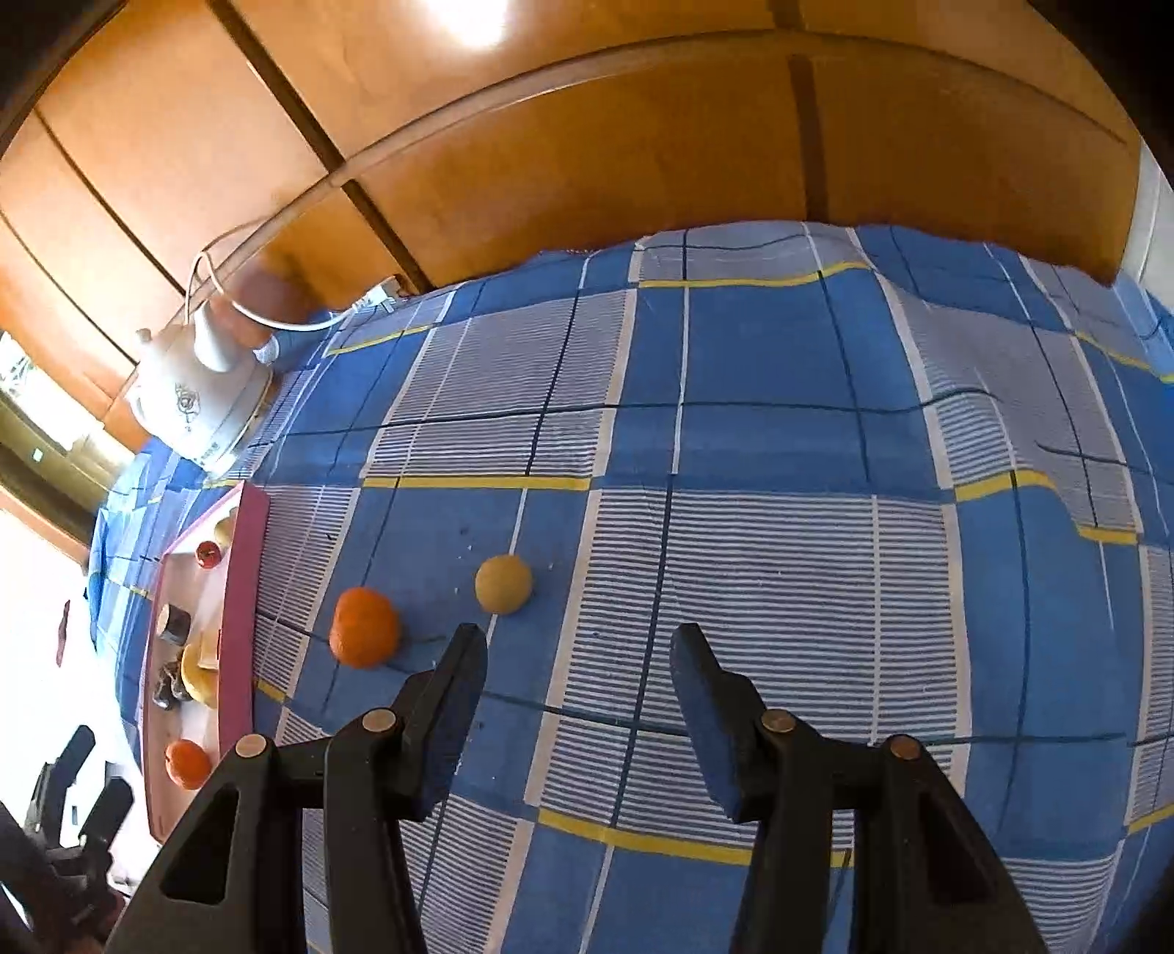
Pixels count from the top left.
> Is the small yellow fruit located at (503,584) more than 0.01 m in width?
yes
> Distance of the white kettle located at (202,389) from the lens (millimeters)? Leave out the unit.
332
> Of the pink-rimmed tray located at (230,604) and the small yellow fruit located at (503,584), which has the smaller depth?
small yellow fruit
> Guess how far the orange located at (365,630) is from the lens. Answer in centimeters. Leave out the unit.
19.3
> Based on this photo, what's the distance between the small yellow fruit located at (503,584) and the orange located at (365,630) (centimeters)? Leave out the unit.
7.3
